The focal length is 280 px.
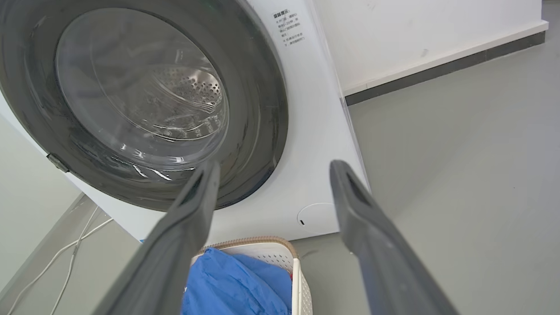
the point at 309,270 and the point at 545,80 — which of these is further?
the point at 545,80

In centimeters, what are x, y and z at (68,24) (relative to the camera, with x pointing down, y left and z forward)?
(-19.7, 31.1, 39.0)

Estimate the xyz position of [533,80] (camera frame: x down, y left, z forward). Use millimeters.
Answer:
(-228, -750, 829)

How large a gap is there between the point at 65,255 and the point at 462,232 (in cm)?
139.2

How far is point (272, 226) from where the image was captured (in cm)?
66.5

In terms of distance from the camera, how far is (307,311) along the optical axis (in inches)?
19.66

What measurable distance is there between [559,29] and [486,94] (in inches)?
16.72

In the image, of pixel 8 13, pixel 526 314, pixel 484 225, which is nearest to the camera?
pixel 8 13

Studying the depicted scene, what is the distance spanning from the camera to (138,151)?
1.894 ft

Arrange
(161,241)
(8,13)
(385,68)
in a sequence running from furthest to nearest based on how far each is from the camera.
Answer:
(385,68), (8,13), (161,241)

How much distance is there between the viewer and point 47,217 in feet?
3.83

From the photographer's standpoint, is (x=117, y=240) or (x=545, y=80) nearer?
(x=545, y=80)

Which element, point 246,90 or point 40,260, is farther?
point 40,260

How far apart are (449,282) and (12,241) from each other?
4.709 feet

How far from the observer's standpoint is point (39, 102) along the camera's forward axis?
0.46 metres

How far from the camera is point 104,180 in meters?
0.55

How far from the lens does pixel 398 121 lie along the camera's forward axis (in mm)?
944

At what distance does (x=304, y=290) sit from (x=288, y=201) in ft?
0.59

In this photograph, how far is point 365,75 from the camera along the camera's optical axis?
1.04m

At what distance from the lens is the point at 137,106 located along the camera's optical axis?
525 mm

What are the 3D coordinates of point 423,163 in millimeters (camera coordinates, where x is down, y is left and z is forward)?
(16, -385, 770)

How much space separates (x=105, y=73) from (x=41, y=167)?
3.440 ft

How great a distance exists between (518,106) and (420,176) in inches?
13.85
